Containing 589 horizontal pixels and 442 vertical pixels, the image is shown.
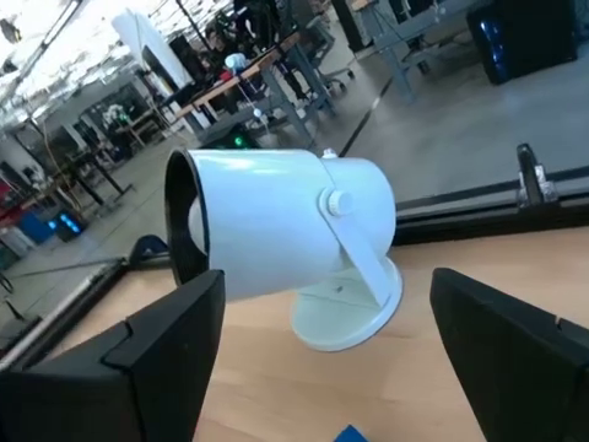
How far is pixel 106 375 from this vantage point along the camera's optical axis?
0.181ft

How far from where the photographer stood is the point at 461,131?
7.590 feet

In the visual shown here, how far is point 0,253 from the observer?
457.6 cm

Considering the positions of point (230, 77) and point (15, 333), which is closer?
point (15, 333)

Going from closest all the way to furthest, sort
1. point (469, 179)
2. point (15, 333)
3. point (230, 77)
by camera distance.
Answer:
point (469, 179) → point (15, 333) → point (230, 77)

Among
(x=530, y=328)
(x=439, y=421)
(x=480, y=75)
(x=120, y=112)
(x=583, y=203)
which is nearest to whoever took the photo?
(x=530, y=328)

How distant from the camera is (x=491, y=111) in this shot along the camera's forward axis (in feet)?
7.567

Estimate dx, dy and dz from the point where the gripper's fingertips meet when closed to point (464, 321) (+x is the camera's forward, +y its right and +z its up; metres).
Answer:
(-0.020, 0.028, -0.005)

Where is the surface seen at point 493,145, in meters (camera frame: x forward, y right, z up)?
(2.019, 1.016, 0.385)

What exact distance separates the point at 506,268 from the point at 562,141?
1842mm

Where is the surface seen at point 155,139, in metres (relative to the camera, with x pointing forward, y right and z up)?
(4.972, -1.741, 1.021)

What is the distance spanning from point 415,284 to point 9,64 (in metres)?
5.382

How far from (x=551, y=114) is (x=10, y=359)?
230.8 centimetres

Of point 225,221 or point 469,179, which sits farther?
point 469,179

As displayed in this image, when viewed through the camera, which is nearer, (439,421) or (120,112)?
(439,421)

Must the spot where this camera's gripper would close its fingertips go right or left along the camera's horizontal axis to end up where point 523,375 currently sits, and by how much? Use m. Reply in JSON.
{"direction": "right", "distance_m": 0.030}

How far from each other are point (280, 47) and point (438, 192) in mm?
2198

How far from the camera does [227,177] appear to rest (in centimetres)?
23.8

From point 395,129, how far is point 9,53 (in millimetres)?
4211

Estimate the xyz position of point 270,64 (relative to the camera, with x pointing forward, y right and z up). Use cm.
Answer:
(343.4, -20.8, 135.3)

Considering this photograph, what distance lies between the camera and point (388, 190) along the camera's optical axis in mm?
301

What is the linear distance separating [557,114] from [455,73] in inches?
50.75

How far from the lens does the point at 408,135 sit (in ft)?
8.734

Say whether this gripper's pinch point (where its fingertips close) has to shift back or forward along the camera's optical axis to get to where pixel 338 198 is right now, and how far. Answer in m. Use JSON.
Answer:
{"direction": "forward", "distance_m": 0.145}

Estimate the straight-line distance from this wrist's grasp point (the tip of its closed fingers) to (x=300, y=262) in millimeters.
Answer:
152

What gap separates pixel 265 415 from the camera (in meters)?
0.303

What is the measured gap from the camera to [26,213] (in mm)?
4622
